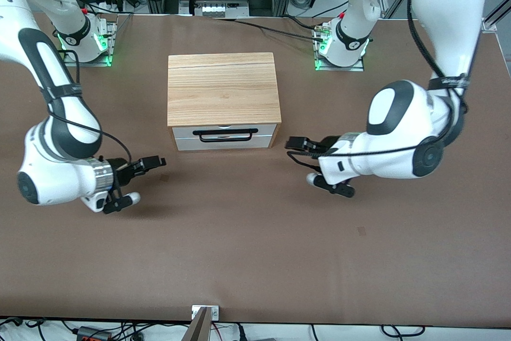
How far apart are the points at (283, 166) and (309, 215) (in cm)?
19.4
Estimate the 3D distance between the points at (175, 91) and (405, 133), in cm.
66.0
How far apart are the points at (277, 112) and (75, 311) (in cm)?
87.8
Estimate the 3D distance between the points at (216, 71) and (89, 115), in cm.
51.3
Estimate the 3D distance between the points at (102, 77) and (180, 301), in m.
0.90
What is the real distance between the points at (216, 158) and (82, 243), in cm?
54.3
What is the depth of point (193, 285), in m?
0.99
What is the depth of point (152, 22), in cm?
133.6
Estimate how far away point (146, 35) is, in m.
1.31
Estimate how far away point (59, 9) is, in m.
1.04
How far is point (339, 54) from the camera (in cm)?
121.3
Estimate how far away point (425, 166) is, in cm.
50.5
